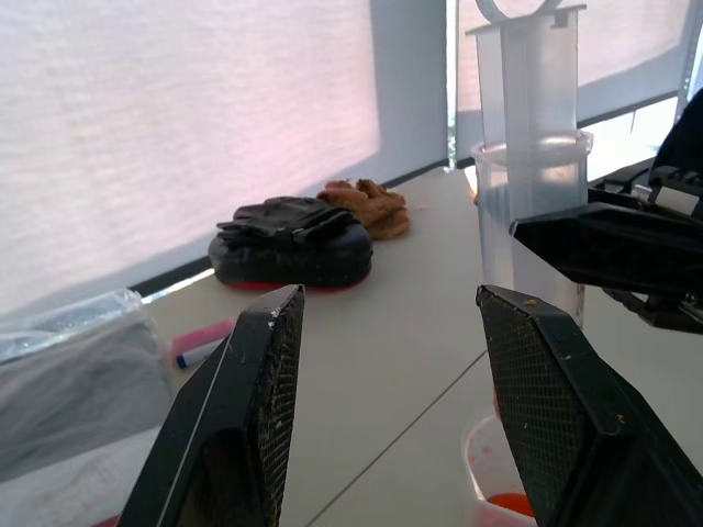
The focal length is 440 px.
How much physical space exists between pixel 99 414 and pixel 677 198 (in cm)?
38.5

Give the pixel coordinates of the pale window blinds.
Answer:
(187, 132)

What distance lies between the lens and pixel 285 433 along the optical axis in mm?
76

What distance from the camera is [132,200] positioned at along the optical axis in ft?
2.309

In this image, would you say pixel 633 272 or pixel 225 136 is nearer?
pixel 633 272

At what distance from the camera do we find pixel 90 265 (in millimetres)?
688

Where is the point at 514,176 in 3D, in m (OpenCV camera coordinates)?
(0.057, -0.032, 0.150)

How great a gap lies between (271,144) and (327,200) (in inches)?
10.54

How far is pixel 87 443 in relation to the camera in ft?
0.988

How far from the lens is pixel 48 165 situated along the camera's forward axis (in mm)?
612

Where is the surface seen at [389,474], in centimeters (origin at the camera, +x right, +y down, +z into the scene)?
(2.8, 15.4, 32.0)

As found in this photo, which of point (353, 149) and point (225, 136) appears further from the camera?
point (353, 149)

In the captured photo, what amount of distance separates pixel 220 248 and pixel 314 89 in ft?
1.542

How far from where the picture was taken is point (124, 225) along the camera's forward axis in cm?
70.7

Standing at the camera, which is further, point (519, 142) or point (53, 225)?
point (53, 225)

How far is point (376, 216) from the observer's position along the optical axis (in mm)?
676

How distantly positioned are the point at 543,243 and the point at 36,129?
2.267 ft

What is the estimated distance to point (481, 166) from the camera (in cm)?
16.6
